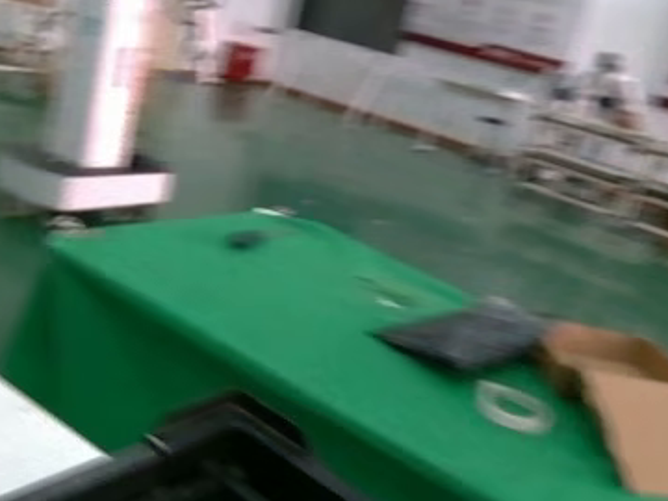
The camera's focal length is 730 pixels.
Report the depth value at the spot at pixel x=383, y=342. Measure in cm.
108.1 centimeters
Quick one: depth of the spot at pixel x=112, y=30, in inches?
121.1 inches
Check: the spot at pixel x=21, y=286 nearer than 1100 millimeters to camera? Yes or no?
no
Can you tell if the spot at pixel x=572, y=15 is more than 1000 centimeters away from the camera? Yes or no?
no
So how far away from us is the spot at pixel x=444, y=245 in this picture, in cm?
462.6 centimeters
